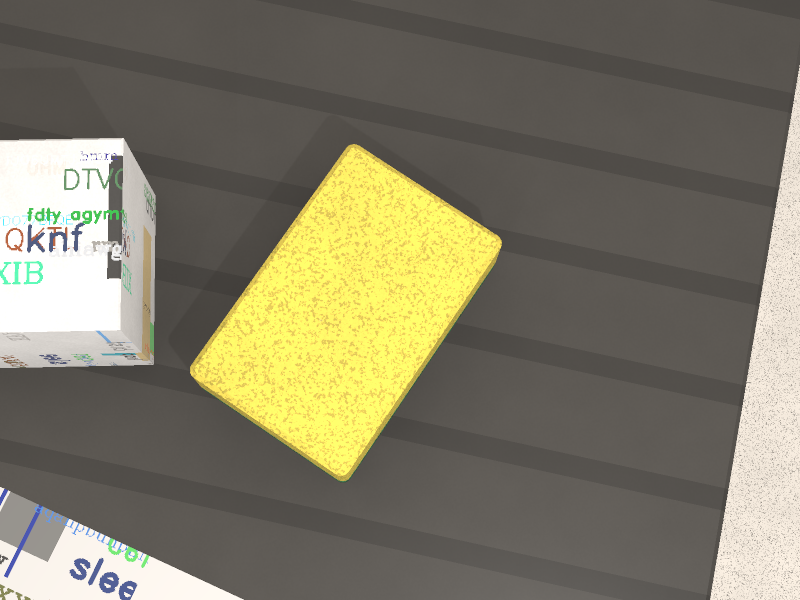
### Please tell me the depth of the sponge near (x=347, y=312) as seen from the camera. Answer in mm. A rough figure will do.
About 507 mm

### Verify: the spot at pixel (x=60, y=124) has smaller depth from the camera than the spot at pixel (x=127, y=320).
No

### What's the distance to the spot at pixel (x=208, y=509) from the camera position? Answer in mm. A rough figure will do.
About 526 mm

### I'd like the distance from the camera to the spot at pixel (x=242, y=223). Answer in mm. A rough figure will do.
About 549 mm

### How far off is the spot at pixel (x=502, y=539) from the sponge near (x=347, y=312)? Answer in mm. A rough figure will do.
About 104 mm

